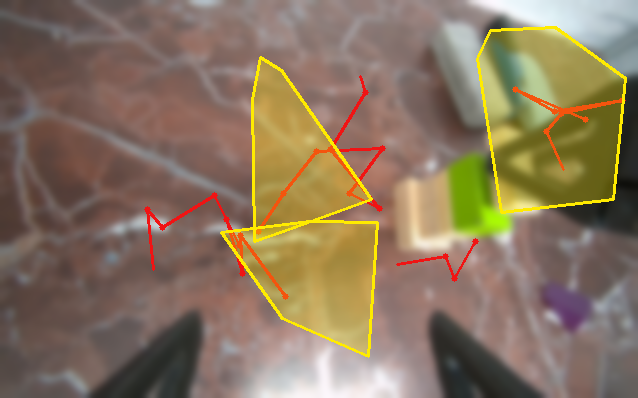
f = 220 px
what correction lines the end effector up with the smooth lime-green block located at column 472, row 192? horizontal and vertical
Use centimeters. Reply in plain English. You point straight at the smooth lime-green block located at column 472, row 192 after moving 13.2 centimeters to the right and 0.7 centimeters up.
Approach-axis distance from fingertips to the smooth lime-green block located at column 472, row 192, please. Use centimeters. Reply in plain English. The axial distance from the jaws to the smooth lime-green block located at column 472, row 192 is 10.6 centimeters.
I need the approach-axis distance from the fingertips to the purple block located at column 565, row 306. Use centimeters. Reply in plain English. The fingertips would come level with the purple block located at column 565, row 306 after a forward move of 13.1 centimeters.
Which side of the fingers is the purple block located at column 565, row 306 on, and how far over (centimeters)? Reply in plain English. Relative to the jaws, the side-to-side position of the purple block located at column 565, row 306 is 31.9 centimeters to the right.
